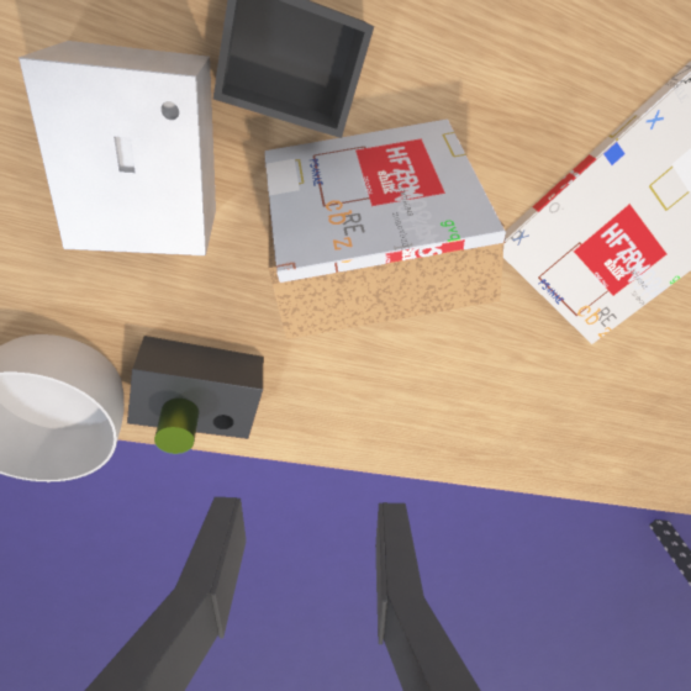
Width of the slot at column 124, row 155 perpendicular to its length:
8 mm
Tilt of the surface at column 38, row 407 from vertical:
90 deg
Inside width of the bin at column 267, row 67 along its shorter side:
47 mm
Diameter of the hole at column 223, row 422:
16 mm
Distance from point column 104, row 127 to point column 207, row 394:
194 mm
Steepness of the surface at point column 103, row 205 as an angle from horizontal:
0 deg
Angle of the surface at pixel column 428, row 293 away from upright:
90 deg
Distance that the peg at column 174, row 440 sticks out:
30 mm
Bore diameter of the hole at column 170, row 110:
8 mm
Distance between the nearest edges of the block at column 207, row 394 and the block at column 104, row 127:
102 mm
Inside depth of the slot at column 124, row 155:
4 mm
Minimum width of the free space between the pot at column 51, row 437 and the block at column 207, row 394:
5 mm
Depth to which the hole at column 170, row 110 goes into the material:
8 mm
